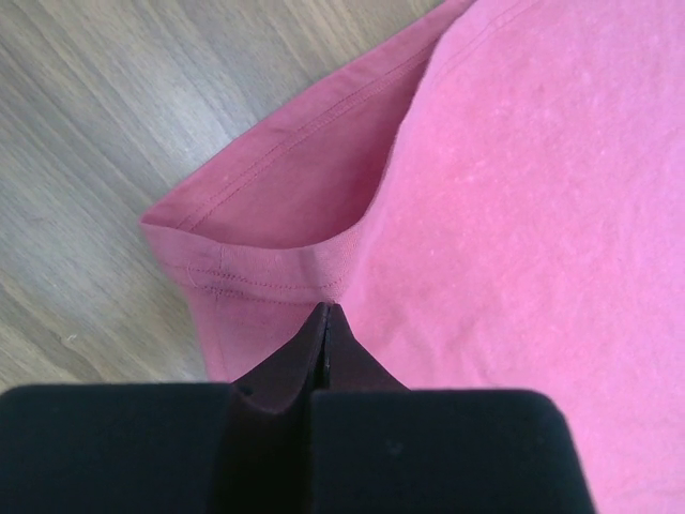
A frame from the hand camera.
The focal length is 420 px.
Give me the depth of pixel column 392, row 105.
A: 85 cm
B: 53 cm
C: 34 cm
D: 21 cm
D
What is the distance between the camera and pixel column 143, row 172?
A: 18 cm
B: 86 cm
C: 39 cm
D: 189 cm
A
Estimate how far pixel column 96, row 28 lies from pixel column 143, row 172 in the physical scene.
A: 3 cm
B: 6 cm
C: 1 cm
B
